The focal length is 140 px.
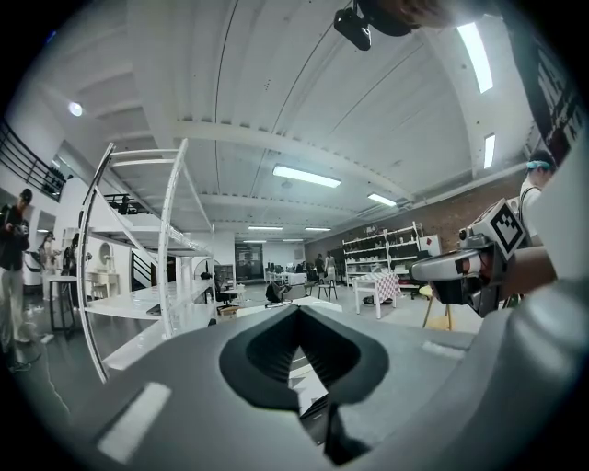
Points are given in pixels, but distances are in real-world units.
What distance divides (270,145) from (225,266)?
4.873m

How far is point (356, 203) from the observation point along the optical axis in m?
4.217

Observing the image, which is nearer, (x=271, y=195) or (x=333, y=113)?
(x=333, y=113)

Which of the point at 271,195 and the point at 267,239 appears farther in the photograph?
the point at 267,239

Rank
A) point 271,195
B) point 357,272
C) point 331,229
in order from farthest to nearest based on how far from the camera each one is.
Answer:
point 331,229
point 357,272
point 271,195

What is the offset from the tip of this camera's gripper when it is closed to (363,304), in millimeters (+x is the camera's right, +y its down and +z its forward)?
(1688, 1717, 3019)

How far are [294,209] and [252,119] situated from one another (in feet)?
9.401

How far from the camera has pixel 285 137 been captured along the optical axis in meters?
1.675

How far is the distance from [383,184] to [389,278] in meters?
2.067

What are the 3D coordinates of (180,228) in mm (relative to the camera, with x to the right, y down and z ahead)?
(-1867, -108, 1834)

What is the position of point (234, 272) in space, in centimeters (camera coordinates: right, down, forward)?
(-256.5, 153.8, 525.3)

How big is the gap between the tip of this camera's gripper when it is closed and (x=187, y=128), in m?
2.110

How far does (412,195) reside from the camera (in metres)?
3.459

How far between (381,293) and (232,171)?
3.618 m

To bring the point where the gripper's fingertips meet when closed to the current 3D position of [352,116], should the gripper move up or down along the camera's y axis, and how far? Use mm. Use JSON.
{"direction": "up", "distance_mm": 1556}

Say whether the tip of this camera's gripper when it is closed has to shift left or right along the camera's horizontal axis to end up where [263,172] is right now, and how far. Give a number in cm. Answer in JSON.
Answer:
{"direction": "left", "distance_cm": 64.0}

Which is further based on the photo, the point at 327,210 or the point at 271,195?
the point at 327,210

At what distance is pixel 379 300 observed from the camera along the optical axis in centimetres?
219.7

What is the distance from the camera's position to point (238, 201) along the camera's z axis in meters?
3.219

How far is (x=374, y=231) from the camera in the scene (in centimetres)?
451.9

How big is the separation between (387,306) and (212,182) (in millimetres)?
4700

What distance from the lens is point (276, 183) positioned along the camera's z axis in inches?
112.81

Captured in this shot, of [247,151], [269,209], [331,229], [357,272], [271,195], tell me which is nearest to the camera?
[247,151]

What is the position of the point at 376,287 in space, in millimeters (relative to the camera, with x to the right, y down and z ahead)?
(1470, 964, 2244)

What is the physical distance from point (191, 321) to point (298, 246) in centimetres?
465.0

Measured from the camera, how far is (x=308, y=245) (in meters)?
5.834

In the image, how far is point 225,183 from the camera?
2.611 metres
